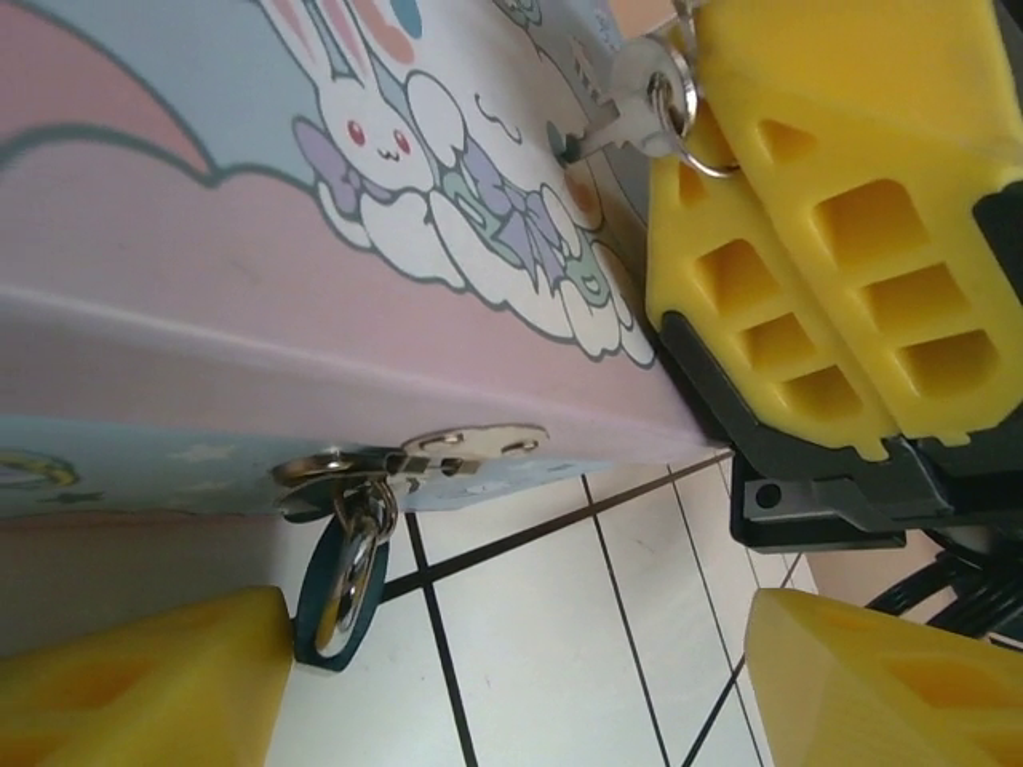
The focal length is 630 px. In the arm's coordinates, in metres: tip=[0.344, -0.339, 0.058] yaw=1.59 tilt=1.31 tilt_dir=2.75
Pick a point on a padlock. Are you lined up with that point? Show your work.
Padlock: pixel (344, 580)
Where the gripper would land if lowered straight down: (298, 659)
Gap right in the image ~ -0.024 m, ignoring height (the point only appears right of the landing spot because of the viewpoint)
Gap up in the image ~ 0.000 m
Image right, in the arm's axes = (cos(yaw), sin(yaw)) = (cos(1.59), sin(1.59)) = (-0.019, 1.000)
Image up, in the arm's axes = (-sin(yaw), cos(yaw)) = (-1.000, -0.019)
Move = gap right * image right + gap up * image up = -0.024 * (-0.019, 1.000) + 0.000 * (-1.000, -0.019) = (0.000, -0.024) m
New position = tip + move = (0.344, -0.339) + (0.000, -0.024) = (0.344, -0.363) m
Distance to move = sqrt(0.000**2 + (-0.024)**2) = 0.024 m
Lined up (within 0.02 m)? 0.024 >= 0.02, so no
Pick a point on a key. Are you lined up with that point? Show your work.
Key: pixel (627, 117)
Where the gripper would land if lowered straight down: (298, 659)
Gap right in the image ~ -0.033 m, ignoring height (the point only appears right of the landing spot because of the viewpoint)
Gap up in the image ~ 0.050 m
Image right, in the arm's axes = (cos(yaw), sin(yaw)) = (cos(1.59), sin(1.59)) = (-0.019, 1.000)
Image up, in the arm's axes = (-sin(yaw), cos(yaw)) = (-1.000, -0.019)
Move = gap right * image right + gap up * image up = -0.033 * (-0.019, 1.000) + 0.050 * (-1.000, -0.019) = (-0.049, -0.034) m
New position = tip + move = (0.344, -0.339) + (-0.049, -0.034) = (0.295, -0.373) m
Distance to move = sqrt((-0.049)**2 + (-0.034)**2) = 0.060 m
Lined up (within 0.02 m)? 0.060 >= 0.02, so no
